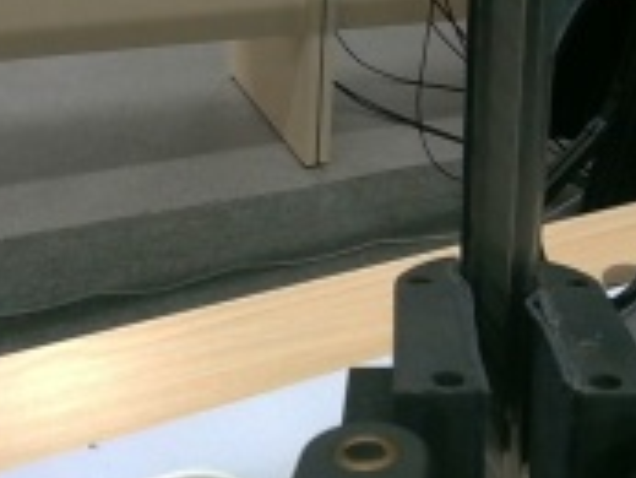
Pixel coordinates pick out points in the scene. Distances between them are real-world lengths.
Q: Could you work out the distance between the spot at pixel 295,134 and the spot at pixel 119,237?
A: ~49 centimetres
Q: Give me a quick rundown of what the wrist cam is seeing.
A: Black gripper hardware with a dark upright bar fills the right side, over a white surface with a light wood strip along its edge. Behind it there's grey flooring, a beige furniture panel and some thin dark cables. The image is a bit blurry.
Q: Using depth, how far is the spot at pixel 9,391 from the point at 623,130?
A: Close to 130 centimetres.
Q: quick q: the point at 623,130 under 320 centimetres from the cam?
A: yes
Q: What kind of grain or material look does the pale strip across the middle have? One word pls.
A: Wood
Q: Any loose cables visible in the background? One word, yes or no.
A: Yes
Q: Give me the range from the camera to the spot at pixel 424,119.
A: Roughly 211 centimetres.
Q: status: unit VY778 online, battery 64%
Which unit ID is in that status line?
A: The unit ID is VY778.
